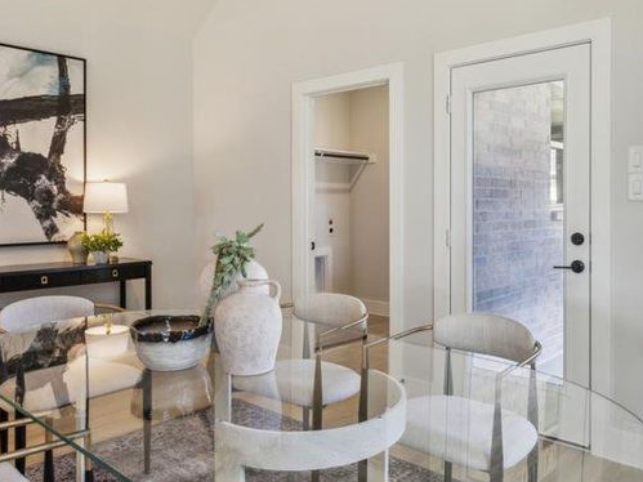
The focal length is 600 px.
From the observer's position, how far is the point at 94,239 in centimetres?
451

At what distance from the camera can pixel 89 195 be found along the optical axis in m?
4.64

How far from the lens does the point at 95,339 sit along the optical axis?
108 inches

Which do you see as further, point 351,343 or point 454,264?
point 454,264

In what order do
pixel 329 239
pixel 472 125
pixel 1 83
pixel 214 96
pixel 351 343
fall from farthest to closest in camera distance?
pixel 329 239 → pixel 214 96 → pixel 1 83 → pixel 472 125 → pixel 351 343

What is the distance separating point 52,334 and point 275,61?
8.49 ft

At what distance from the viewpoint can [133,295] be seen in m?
5.12

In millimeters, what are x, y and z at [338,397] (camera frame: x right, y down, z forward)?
(66, 575, 2256)

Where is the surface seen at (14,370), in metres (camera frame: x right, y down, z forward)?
(-1.13, 0.47, 2.31)

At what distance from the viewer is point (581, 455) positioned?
5.93ft

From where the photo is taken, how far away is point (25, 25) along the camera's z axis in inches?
174

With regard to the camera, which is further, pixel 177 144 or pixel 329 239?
pixel 329 239

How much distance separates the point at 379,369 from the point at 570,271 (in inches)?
48.8

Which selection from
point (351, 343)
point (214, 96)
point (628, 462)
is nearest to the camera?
point (628, 462)

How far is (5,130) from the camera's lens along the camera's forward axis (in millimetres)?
4341

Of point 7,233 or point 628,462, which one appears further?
point 7,233

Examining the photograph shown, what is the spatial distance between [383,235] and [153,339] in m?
4.70

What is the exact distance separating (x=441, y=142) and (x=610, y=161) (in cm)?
97

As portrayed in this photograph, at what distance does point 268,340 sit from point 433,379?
0.73 m

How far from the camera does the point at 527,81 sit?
3096 millimetres

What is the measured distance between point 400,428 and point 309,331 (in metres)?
1.30

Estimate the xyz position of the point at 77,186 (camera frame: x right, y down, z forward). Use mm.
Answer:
(-1884, -436, 4720)

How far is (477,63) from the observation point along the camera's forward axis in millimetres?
3285
